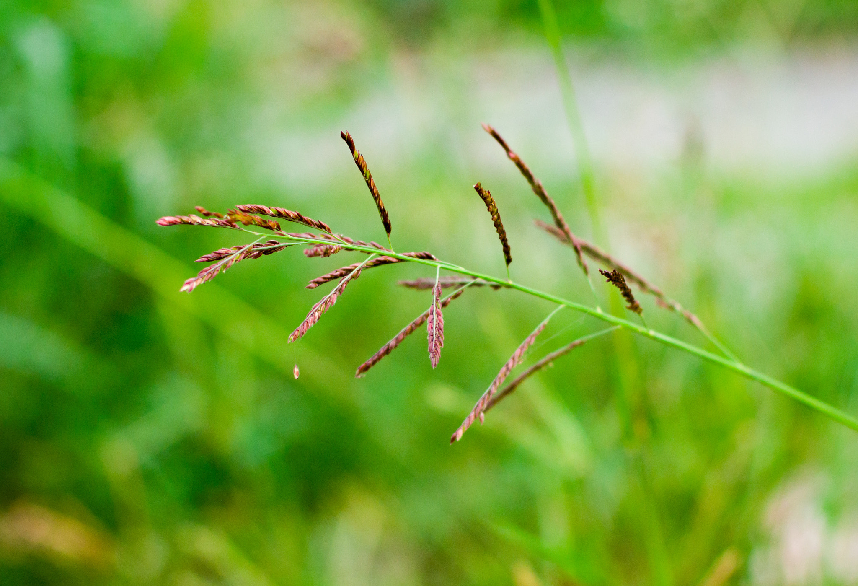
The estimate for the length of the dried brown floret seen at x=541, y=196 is 0.017 meters.
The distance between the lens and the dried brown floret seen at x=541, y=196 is 0.079 meters.
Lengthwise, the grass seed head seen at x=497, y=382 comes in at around 0.015 meters.
